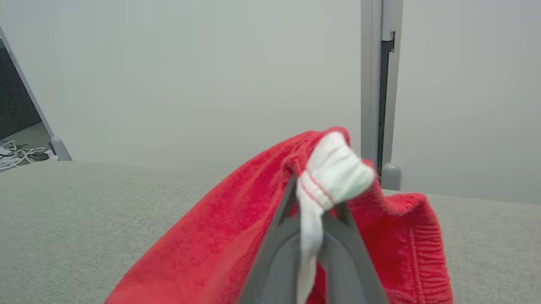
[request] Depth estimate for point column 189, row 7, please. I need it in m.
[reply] Roughly 0.619 m
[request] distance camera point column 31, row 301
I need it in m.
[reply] Roughly 0.257 m
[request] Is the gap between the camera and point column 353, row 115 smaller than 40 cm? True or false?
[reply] False
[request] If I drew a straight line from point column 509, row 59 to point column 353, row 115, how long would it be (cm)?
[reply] Roughly 27.5 cm
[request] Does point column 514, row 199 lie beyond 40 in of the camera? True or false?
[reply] False
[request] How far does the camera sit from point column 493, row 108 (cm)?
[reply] Roughly 45.5 cm
